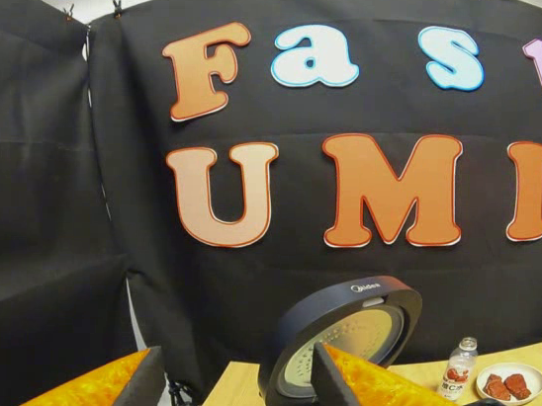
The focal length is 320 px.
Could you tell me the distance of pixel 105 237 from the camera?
88.3cm

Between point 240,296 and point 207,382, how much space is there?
0.536m

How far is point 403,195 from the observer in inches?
29.32

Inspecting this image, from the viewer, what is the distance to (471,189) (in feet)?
2.352

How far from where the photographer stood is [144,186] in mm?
929

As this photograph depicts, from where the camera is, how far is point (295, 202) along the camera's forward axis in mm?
802

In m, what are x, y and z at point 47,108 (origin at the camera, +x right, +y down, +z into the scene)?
(-0.621, -0.321, 0.698)

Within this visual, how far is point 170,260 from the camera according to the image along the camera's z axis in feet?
3.172

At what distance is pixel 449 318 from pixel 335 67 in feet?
2.759

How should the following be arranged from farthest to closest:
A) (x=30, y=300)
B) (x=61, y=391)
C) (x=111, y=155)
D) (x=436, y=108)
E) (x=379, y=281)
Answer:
(x=111, y=155)
(x=436, y=108)
(x=30, y=300)
(x=379, y=281)
(x=61, y=391)

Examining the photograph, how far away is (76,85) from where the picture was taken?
83.5 centimetres

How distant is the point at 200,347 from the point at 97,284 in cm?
48.4

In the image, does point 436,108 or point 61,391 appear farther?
point 436,108

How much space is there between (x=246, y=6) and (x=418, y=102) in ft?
1.972

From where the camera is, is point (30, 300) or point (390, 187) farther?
point (390, 187)

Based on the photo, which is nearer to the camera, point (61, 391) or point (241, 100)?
point (61, 391)

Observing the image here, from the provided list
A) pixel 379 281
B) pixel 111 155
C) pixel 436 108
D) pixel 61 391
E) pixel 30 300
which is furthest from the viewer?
pixel 111 155

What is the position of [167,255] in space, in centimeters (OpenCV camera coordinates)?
(-33.0, 19.1, 96.2)

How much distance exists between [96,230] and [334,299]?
2.597 feet

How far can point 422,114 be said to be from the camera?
0.733 meters

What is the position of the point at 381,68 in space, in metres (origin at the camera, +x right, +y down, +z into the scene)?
(0.305, -0.409, 0.747)

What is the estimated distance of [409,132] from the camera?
0.742m

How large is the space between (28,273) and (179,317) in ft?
1.915
